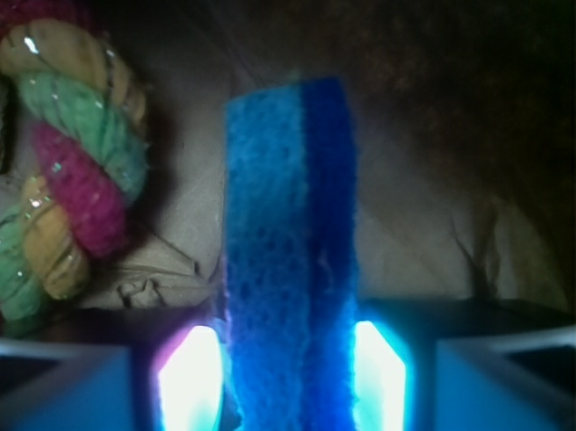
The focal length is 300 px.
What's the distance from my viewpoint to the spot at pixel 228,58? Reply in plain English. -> That's 8.0 cm.
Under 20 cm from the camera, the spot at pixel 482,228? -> yes
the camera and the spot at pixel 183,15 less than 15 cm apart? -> yes
